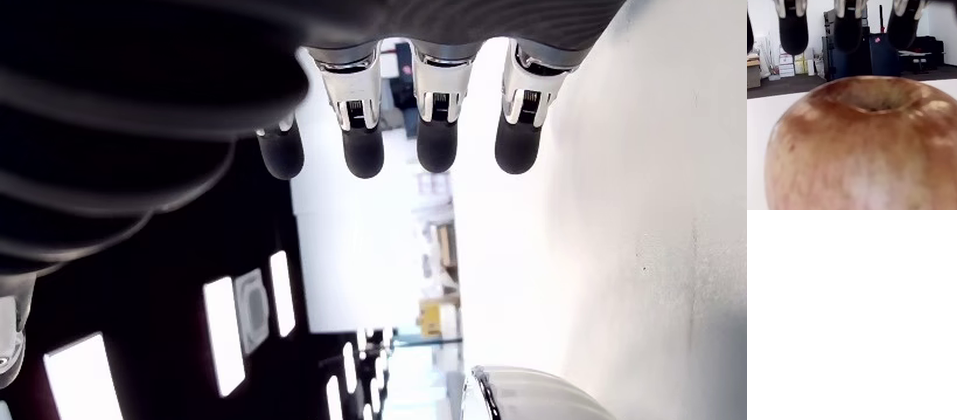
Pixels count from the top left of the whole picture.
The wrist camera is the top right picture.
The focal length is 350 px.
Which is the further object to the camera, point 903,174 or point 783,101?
point 783,101

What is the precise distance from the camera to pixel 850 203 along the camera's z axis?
8.4 centimetres

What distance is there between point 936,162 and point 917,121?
0.013 meters

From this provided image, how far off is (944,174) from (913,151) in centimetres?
1.0

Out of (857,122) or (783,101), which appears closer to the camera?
(857,122)

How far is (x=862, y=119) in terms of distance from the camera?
3.72 inches

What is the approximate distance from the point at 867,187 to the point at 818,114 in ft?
0.093

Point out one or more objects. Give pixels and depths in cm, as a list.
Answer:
- apple [879, 189]: 8.3 cm

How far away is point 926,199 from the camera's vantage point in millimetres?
83

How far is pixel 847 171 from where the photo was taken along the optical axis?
3.38 inches

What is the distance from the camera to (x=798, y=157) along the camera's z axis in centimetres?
9.4

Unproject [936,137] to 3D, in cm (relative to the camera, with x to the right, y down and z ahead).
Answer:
(2.3, 0.8, 9.1)

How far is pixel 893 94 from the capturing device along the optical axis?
0.121 meters

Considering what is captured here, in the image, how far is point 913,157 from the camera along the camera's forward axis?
8.6 cm

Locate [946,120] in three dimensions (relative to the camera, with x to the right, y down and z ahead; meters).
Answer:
(0.027, 0.004, 0.097)

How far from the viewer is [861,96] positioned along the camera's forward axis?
122 millimetres

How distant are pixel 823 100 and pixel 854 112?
0.051 ft
